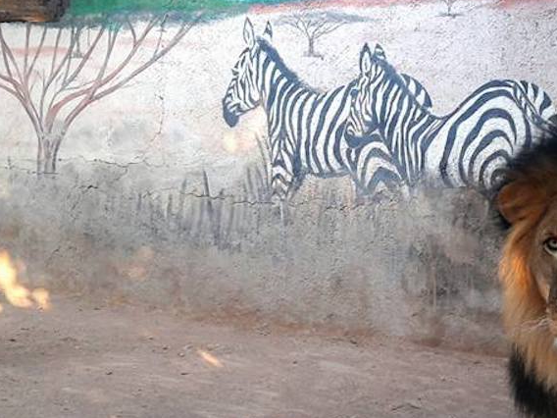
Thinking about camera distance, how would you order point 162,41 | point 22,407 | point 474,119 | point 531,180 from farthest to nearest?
point 162,41 → point 474,119 → point 22,407 → point 531,180

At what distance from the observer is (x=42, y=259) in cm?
796

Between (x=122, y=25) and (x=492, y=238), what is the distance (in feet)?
11.0

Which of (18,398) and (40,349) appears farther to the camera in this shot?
(40,349)

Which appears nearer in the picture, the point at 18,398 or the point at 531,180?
the point at 531,180

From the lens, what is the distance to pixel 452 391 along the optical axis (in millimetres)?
5548

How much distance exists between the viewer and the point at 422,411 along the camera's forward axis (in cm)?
520

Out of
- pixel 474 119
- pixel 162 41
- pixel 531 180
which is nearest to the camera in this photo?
pixel 531 180

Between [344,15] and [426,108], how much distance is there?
846 mm

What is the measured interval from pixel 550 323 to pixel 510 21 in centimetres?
313

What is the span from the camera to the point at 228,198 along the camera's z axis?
7036 millimetres

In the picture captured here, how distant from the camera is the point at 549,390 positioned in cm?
353

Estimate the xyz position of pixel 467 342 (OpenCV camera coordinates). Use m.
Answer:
(1.18, 0.84, 6.18)

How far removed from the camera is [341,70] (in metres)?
6.57

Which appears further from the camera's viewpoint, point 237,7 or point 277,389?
point 237,7

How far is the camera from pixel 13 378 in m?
5.62

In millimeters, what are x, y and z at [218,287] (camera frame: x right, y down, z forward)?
(-439, 566, 7083)

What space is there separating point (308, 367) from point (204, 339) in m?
0.96

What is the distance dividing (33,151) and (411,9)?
3.47m

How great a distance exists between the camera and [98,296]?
766 cm

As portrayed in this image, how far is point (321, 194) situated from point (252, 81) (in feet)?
3.15

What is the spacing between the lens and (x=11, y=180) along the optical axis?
26.8 ft

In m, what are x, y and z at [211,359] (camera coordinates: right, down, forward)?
(-0.43, 0.95, 6.16)
